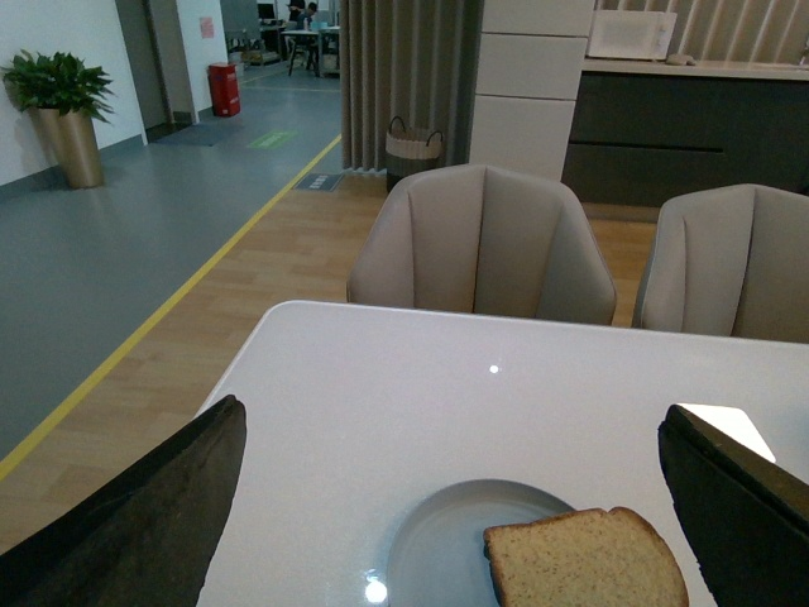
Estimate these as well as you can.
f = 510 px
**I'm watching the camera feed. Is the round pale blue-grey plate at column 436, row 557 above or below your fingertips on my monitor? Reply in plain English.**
The round pale blue-grey plate at column 436, row 557 appears below the fingertips in the frame.

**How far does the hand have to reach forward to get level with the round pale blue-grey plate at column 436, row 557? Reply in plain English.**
Depth-wise, along the approach, the round pale blue-grey plate at column 436, row 557 lies in front of the fingers by 19.9 cm.

